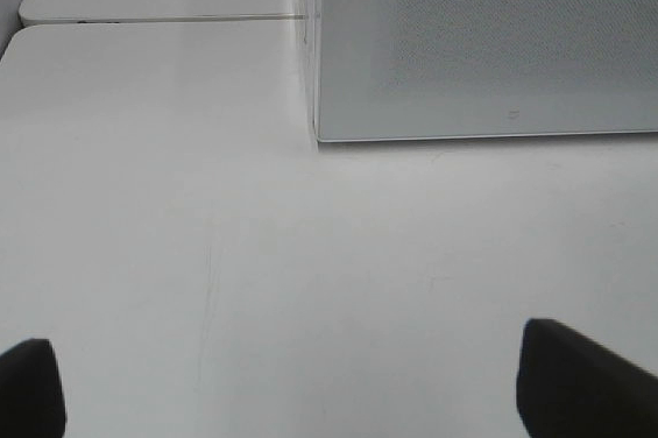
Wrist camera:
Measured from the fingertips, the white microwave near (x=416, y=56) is 382 mm away.
